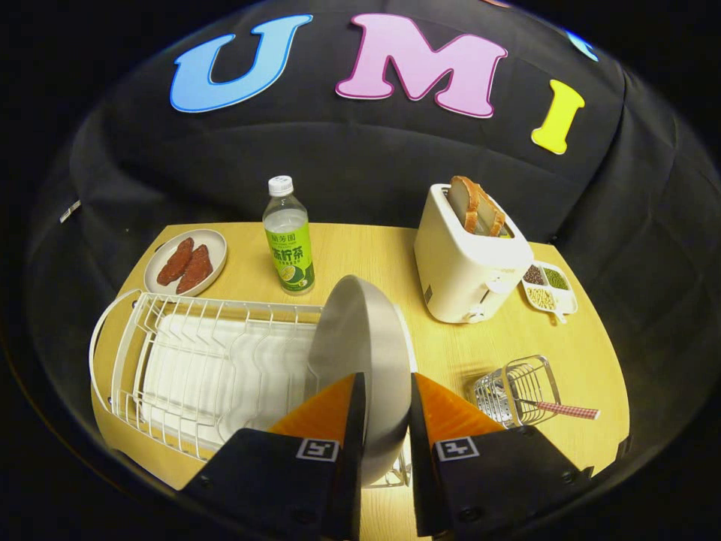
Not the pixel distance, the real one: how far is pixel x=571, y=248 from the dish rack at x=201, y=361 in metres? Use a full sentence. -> The real-world distance between pixel x=571, y=248 and the dish rack at x=201, y=361 is approximately 1.16 m.
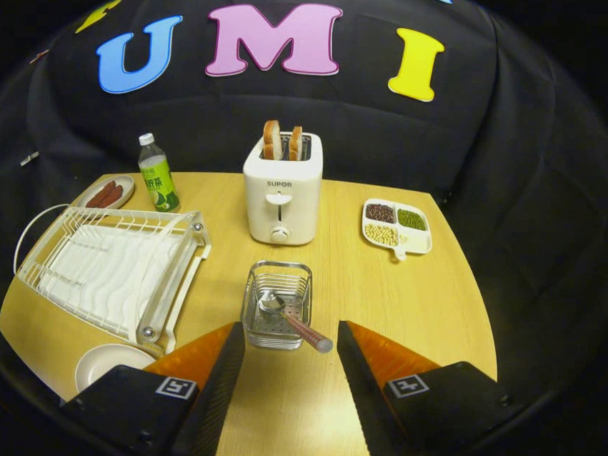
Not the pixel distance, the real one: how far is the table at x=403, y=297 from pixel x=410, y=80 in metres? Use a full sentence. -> The real-world distance between the table at x=403, y=297 and pixel x=410, y=80 is approximately 0.65 m.
